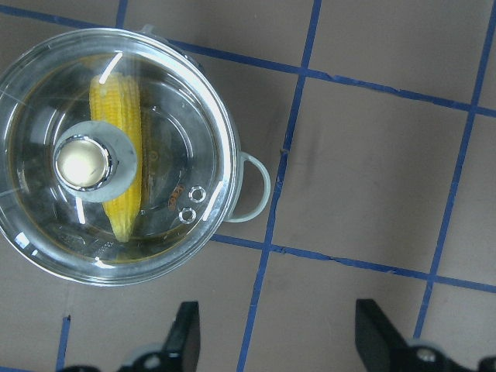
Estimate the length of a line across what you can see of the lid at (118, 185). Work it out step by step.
Real size ~ 24.0 cm
Edge pixels: (118, 29), (118, 284)
Apparent size = 284 - 29 = 255 px
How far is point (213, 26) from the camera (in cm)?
45.5
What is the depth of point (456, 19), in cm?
46.6
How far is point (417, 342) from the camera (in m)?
0.51
